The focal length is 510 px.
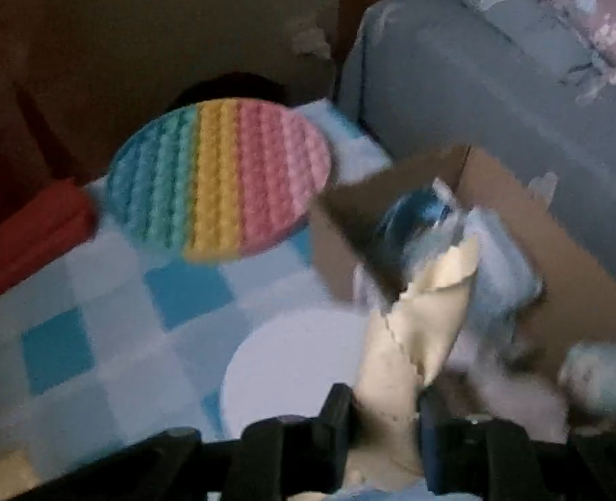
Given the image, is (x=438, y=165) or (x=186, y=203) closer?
(x=438, y=165)

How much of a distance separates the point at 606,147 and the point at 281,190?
0.533m

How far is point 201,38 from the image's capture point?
1075 millimetres

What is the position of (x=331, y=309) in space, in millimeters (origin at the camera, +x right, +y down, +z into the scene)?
(12, 30, 259)

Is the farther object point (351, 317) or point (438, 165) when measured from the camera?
point (438, 165)

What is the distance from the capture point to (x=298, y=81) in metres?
1.270

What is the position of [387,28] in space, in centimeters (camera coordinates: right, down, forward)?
(14.7, -45.3, 94.6)

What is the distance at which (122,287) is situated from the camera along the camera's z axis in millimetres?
363

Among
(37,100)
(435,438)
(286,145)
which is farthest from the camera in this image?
(37,100)

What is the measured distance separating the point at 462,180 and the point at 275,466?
0.332 meters

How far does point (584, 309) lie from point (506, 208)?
92mm

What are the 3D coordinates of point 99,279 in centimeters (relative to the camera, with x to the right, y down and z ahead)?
(-16.3, 2.0, 36.8)

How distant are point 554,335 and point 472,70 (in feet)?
1.971

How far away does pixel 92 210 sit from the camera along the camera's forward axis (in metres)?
0.397

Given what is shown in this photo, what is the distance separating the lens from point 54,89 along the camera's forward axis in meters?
0.733

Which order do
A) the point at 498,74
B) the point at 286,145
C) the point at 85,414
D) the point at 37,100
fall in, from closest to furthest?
the point at 85,414
the point at 286,145
the point at 37,100
the point at 498,74

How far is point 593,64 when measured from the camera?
30.67 inches

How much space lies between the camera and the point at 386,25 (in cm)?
94.5

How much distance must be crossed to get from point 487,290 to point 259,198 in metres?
0.194

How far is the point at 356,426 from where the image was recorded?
0.466ft

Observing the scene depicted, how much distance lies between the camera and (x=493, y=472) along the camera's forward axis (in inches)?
2.92

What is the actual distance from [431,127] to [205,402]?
76.5 cm
